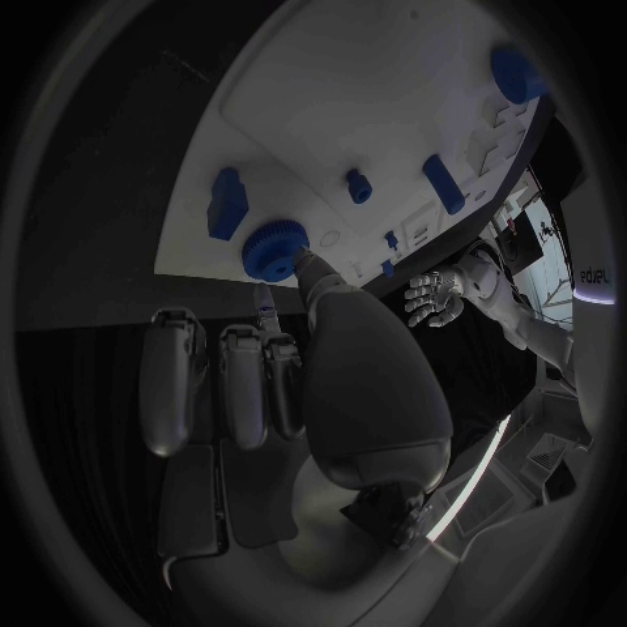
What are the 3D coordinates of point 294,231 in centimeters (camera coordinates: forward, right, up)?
(13.2, -1.1, 5.1)

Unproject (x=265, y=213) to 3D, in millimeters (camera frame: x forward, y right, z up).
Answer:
(117, -31, 57)

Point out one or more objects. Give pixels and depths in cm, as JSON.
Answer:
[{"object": "gear", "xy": [274, 250], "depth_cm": 13.4}, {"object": "small blue block", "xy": [226, 204], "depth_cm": 6.9}]

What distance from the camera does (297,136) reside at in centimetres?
6.6

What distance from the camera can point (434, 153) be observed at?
9.2 cm

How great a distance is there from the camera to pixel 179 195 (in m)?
0.07

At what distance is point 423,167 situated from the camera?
0.10 m

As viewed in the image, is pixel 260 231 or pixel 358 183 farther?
pixel 260 231

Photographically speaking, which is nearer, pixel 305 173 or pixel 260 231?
pixel 305 173

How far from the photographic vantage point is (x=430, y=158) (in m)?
0.10

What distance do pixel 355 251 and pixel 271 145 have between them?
184mm

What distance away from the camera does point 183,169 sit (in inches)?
2.52

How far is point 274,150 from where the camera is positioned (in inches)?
2.67

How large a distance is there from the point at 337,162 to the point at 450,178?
87 mm

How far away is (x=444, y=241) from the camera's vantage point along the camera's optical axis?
1.153ft

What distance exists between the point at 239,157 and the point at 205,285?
0.406 feet

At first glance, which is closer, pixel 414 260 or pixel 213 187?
pixel 213 187
